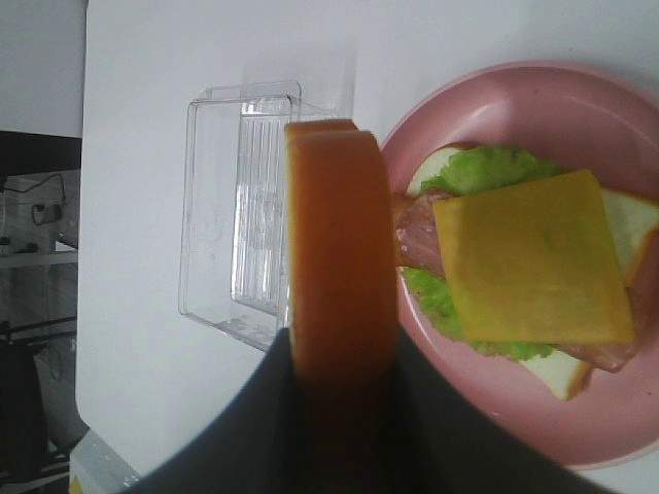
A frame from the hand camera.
In this picture, how far from the camera is point (1, 308)? (Unit: meters)

Approx. 3.806 m

How far back from the lens is point (118, 156)? (Unit: meters)

Approx. 0.667 m

Is point (561, 43) nearer than 0.53 m to the camera or not?

Yes

